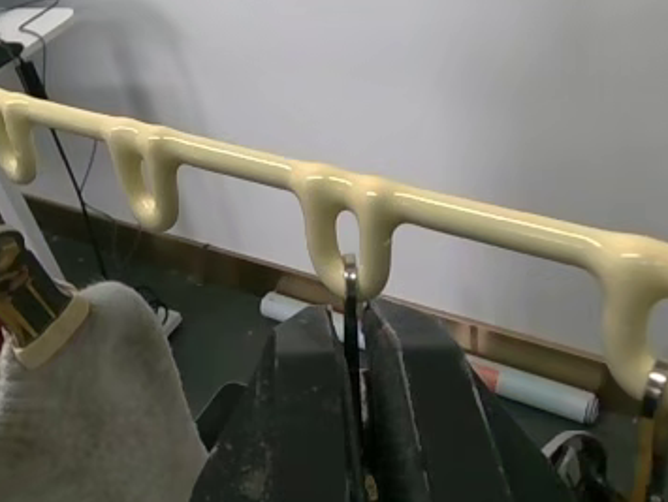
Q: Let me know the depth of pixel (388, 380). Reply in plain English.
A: From the lens, pixel (388, 380) is about 8.1 centimetres away.
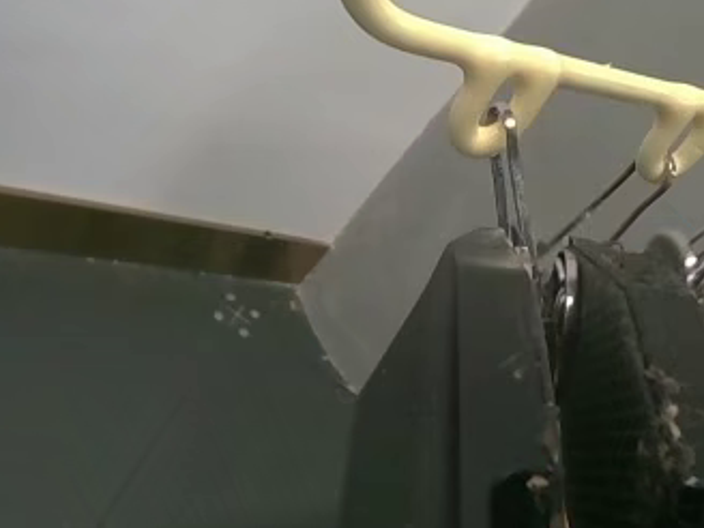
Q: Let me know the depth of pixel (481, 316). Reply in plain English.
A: From the lens, pixel (481, 316) is about 7.5 centimetres away.
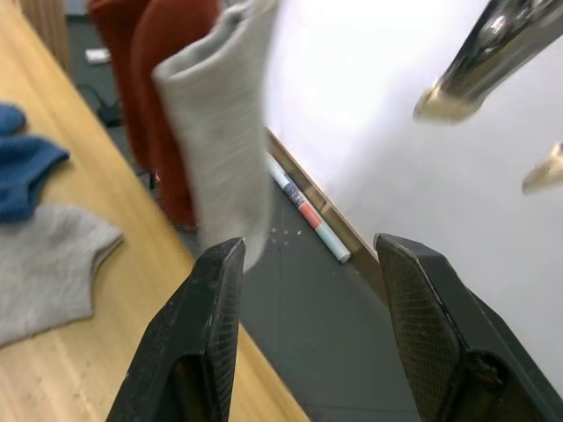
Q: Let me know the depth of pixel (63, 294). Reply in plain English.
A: From the lens, pixel (63, 294) is about 23.5 centimetres away.
